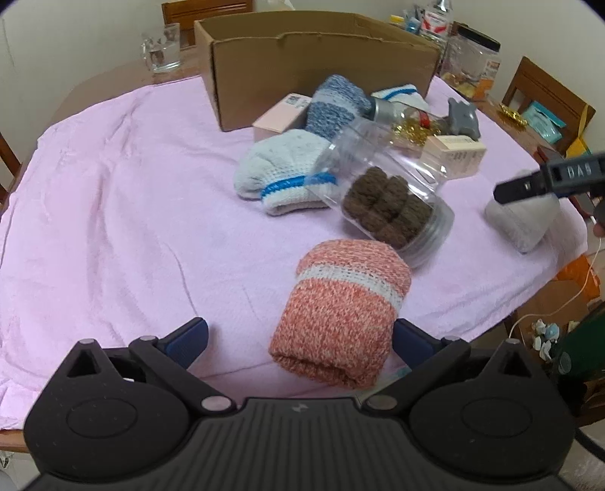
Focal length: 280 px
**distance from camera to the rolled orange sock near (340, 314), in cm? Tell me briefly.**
Measured from the camera, the rolled orange sock near (340, 314) is 13.4 centimetres away.

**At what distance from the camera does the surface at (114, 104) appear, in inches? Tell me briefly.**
Seen from the camera, the surface at (114, 104) lies at a depth of 13.3 inches.

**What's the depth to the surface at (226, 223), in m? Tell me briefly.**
The z-distance from the camera to the surface at (226, 223) is 0.208 metres.

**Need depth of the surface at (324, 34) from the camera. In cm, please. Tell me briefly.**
The distance between the lens and the surface at (324, 34) is 21.6 centimetres.

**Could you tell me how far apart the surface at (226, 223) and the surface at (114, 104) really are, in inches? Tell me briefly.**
Between the surface at (226, 223) and the surface at (114, 104), the distance is 14.0 inches.

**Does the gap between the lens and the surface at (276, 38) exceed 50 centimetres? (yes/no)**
No

